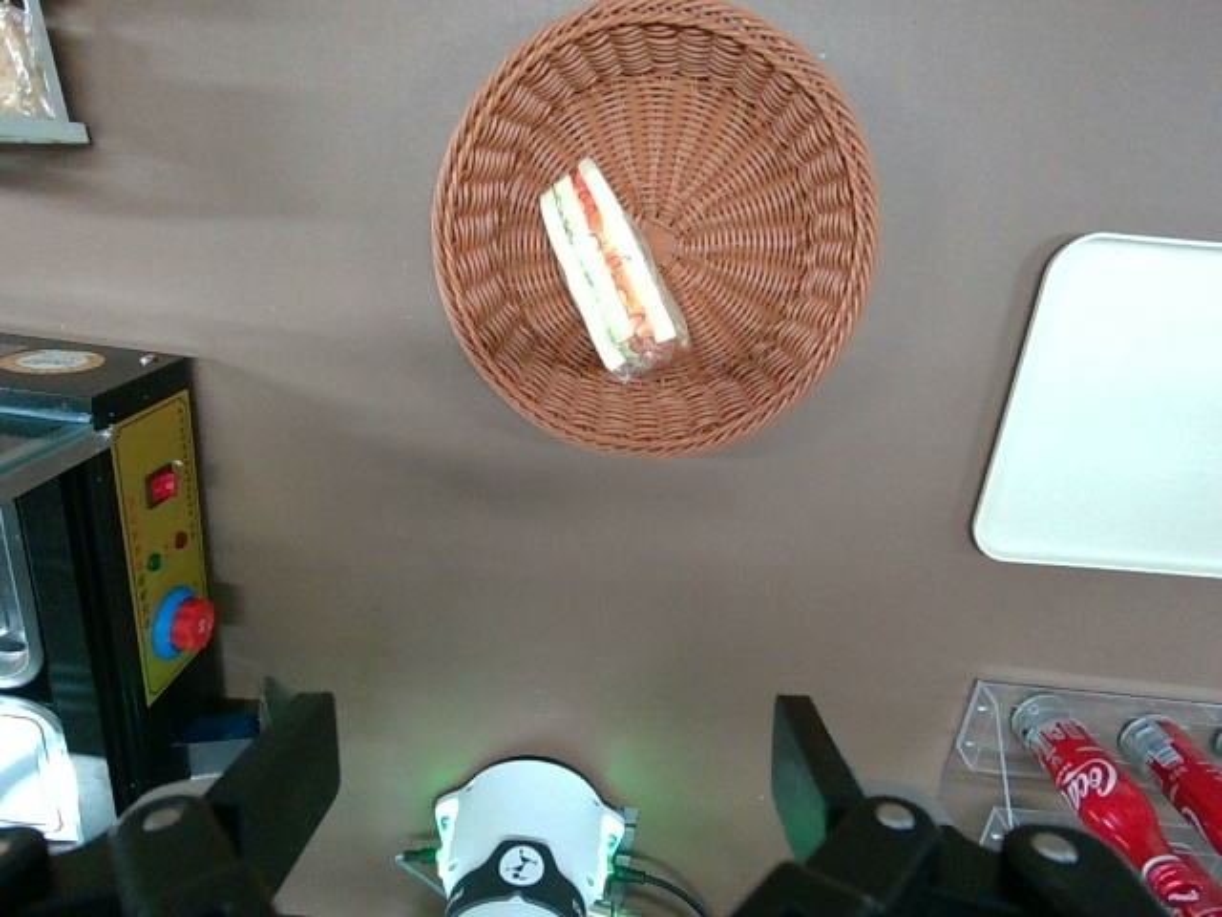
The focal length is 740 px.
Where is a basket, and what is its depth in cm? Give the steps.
Location: (728, 144)
Endpoints: (434, 228), (875, 228)
Size in the image = 875 - 434 = 441 px
Real size ≈ 29.0 cm
Distance from the camera = focal length · real size / size in the image = 740 · 29.0 / 441 = 48.7 cm
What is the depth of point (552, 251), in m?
0.528
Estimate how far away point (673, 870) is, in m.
0.774
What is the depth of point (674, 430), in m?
0.550
